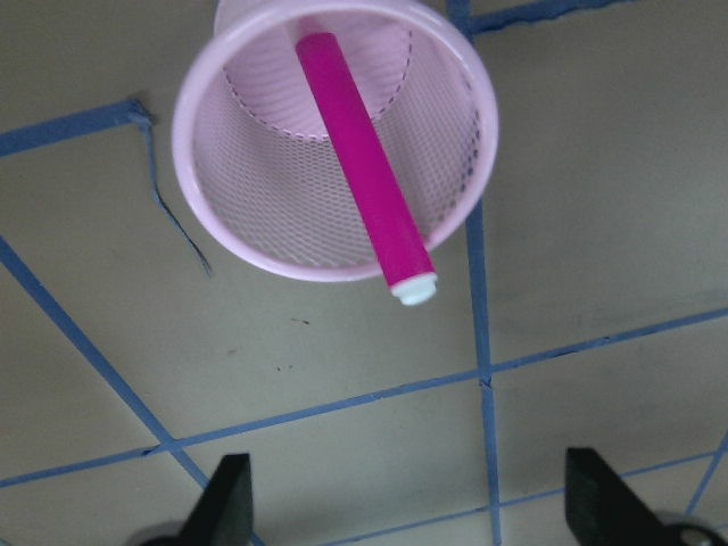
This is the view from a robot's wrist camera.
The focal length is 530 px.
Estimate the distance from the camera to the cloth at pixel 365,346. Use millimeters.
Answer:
I can't find the cloth in this picture.
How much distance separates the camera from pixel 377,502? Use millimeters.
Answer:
503 mm.
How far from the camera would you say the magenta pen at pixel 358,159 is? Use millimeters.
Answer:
Maybe 159 mm.
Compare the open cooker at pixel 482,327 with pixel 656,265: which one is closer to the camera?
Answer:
The camera can't see the open cooker from here.
